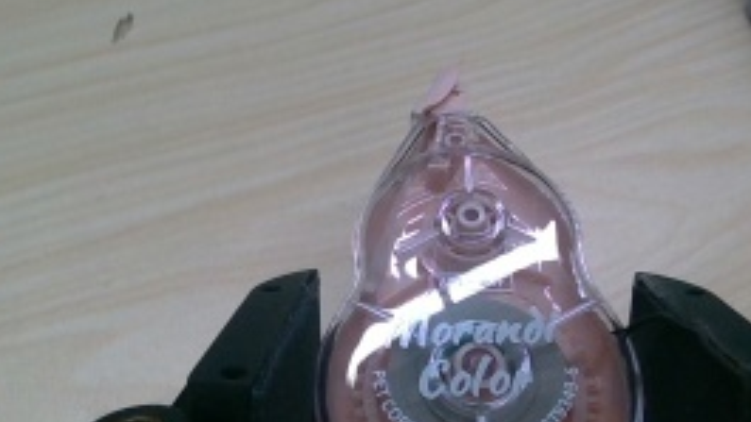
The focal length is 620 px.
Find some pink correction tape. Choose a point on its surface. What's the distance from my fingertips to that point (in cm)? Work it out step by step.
Where the fingertips would meet: at (477, 330), depth ≈ 11.4 cm
Pink correction tape: at (480, 400), depth ≈ 7.7 cm
Ahead = object depth - fingertip depth = 7.7 - 11.4 = -3.7 cm
Right of the fingertips ≈ -0.3 cm
Down from the fingertips ≈ 0.6 cm
Distance = √(ahead² + right² + down²) = √((-3.7)² + (-0.3)² + 0.6²) = 3.8 cm
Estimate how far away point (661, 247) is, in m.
0.169
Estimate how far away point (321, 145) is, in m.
0.188
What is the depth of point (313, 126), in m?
0.192
